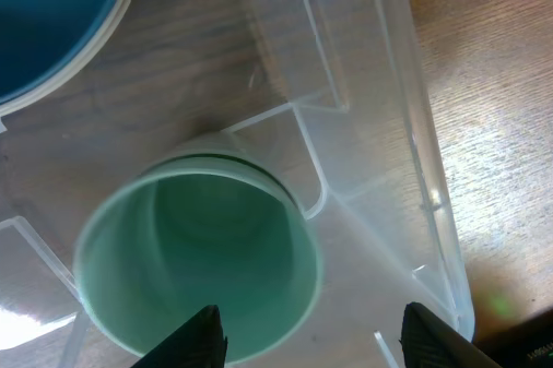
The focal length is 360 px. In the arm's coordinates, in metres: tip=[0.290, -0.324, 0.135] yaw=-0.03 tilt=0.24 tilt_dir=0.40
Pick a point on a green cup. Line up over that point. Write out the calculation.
Green cup: pixel (192, 206)
Where the gripper would land: (266, 172)
Offset right in the picture ≈ -0.044 m
Offset up in the picture ≈ -0.008 m
Picture right, in the arm's axes = (cos(yaw), sin(yaw)) = (cos(-0.03), sin(-0.03)) = (1.000, -0.030)
Picture up, in the arm's axes = (-sin(yaw), cos(yaw)) = (0.030, 1.000)
Move = offset right * picture right + offset up * picture up = -0.044 * (1.000, -0.030) + (-0.008) * (0.030, 1.000) = (-0.044, -0.007) m
New position = tip + move = (0.290, -0.324) + (-0.044, -0.007) = (0.246, -0.331) m
Distance to move = sqrt((-0.044)^2 + (-0.007)^2) = 0.045 m
Lined up before the move (within 0.02 m)? 0.045 >= 0.02, so no
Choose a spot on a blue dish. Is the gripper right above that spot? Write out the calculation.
Blue dish: pixel (27, 34)
Where the gripper would land: (266, 172)
Offset right in the picture ≈ -0.109 m
Offset up in the picture ≈ 0.078 m
Picture right, in the arm's axes = (cos(yaw), sin(yaw)) = (cos(-0.03), sin(-0.03)) = (1.000, -0.030)
Picture up, in the arm's axes = (-sin(yaw), cos(yaw)) = (0.030, 1.000)
Move = offset right * picture right + offset up * picture up = -0.109 * (1.000, -0.030) + 0.078 * (0.030, 1.000) = (-0.107, 0.081) m
New position = tip + move = (0.290, -0.324) + (-0.107, 0.081) = (0.183, -0.243) m
Distance to move = sqrt((-0.107)^2 + 0.081^2) = 0.134 m
Lined up (within 0.02 m)? 0.134 >= 0.02, so no
